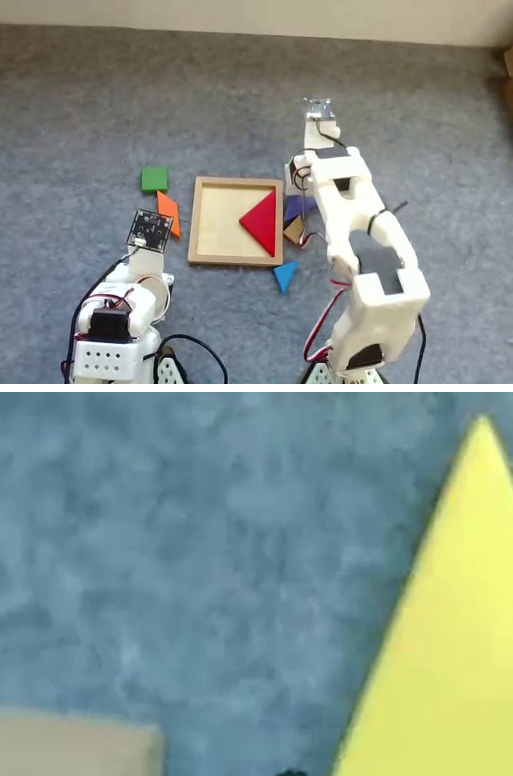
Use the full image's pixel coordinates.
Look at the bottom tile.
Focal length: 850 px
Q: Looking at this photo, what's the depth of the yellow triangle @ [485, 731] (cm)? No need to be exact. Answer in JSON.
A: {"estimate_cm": 11}
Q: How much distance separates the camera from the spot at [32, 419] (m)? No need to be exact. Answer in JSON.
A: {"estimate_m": 0.13}
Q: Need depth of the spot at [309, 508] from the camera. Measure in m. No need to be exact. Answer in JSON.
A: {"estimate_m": 0.12}
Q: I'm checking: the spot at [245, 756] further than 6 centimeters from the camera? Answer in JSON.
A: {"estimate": true}
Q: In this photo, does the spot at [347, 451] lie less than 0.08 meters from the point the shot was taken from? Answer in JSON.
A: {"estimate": false}
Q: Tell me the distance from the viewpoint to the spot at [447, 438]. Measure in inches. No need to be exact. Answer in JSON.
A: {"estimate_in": 5}
